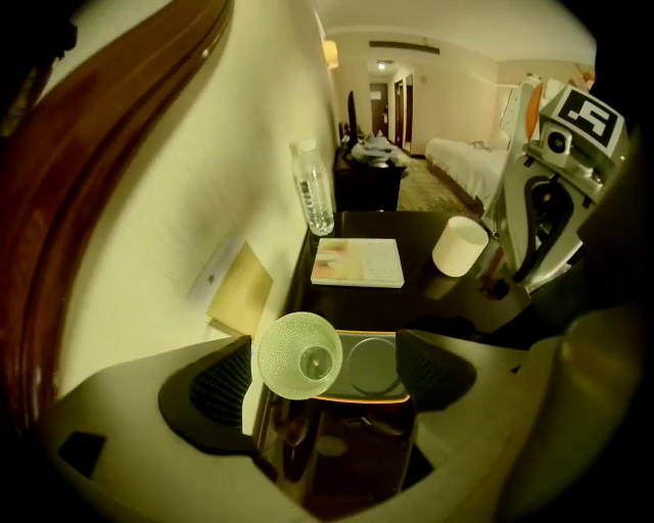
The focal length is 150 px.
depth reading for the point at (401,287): 27.0 cm
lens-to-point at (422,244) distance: 33.1 cm
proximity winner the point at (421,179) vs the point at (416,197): the point at (416,197)
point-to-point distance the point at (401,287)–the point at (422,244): 14.2 cm
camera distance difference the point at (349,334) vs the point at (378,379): 4.5 cm
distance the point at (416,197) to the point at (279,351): 229.0 cm
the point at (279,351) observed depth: 14.3 cm
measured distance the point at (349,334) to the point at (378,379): 7.5 cm
